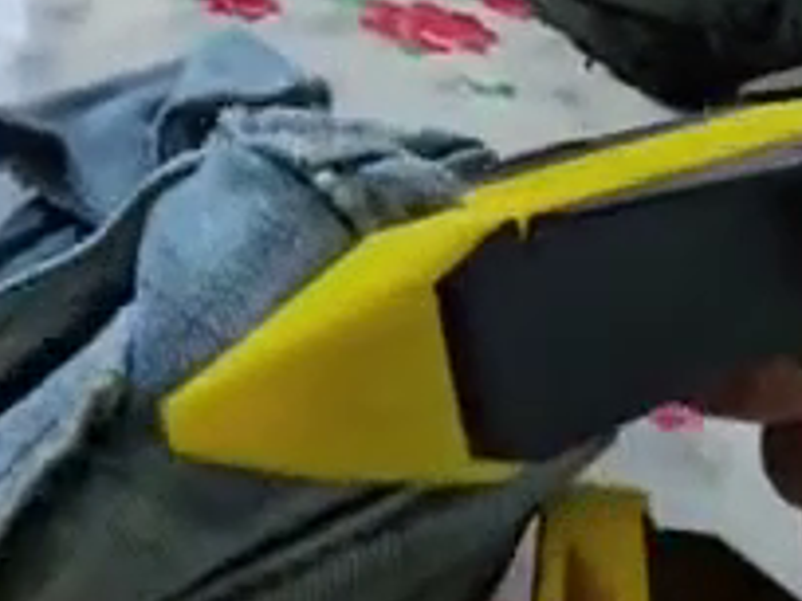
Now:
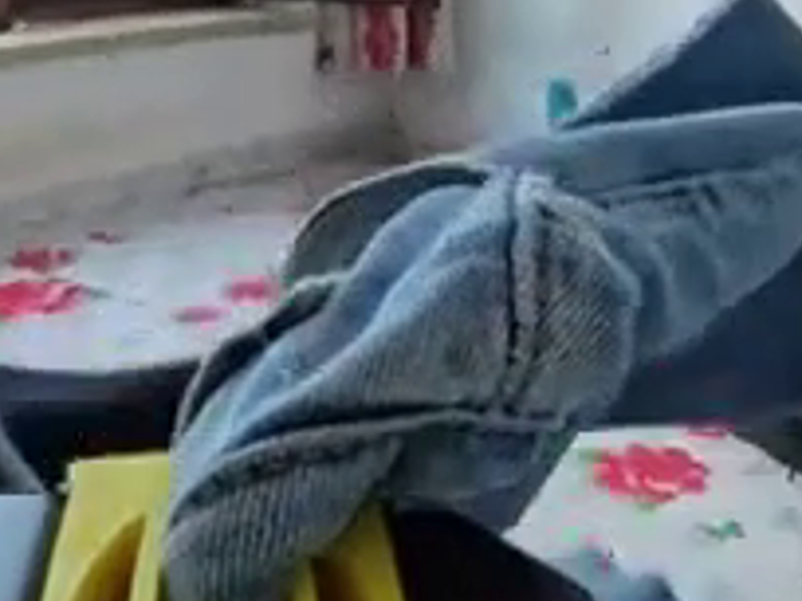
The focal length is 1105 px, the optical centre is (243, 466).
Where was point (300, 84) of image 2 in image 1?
out of view
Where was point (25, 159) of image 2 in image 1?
out of view
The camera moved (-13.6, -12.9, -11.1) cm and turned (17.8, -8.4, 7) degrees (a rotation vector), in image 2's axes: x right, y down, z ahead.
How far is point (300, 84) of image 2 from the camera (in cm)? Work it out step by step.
In image 1: out of view, so can't triangulate
Depth by eye ≈ 246.0 cm
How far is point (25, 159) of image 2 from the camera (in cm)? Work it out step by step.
In image 1: out of view, so can't triangulate
Depth by eye ≈ 203.2 cm
